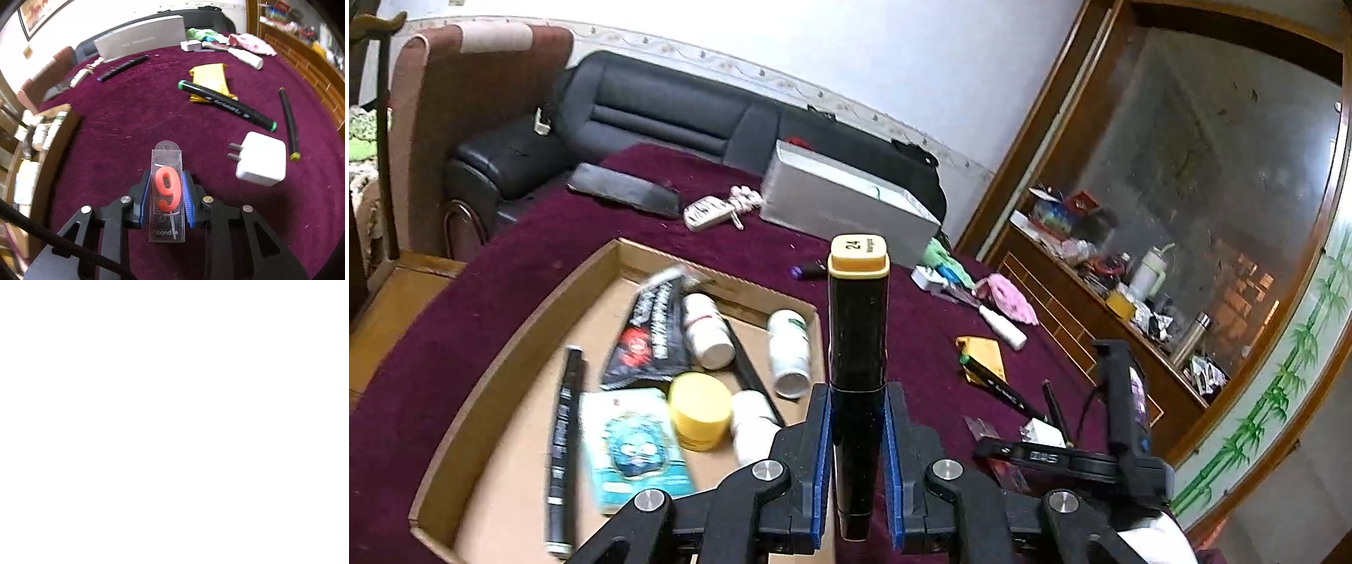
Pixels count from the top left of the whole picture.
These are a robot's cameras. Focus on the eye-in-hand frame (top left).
depth from camera for the crinkled yellow foil packet located at x=210, y=81

Estimated at 16.8 centimeters.

Which is the far one, the spot at pixel x=255, y=69 or the spot at pixel x=81, y=96?

The spot at pixel x=81, y=96, it's more distant.

What distance separates the long grey carton located at x=142, y=39 from the camera?

30.5 centimeters, roughly.

What distance is the long black barrel located at x=228, y=105 from the camera at?

15.1 centimeters from the camera.

Distance of the spot at pixel x=153, y=75 from the lens?

Close to 24.9 centimeters.

If I'm looking through this camera, how far away is the spot at pixel x=240, y=201?

The camera is 10.4 centimeters from the spot at pixel x=240, y=201.

The spot at pixel x=122, y=200 — depth?

About 7.6 centimeters from the camera.

is the spot at pixel x=209, y=71 further away than 9 centimeters from cam
Write 1 for yes and 0 for no.

1

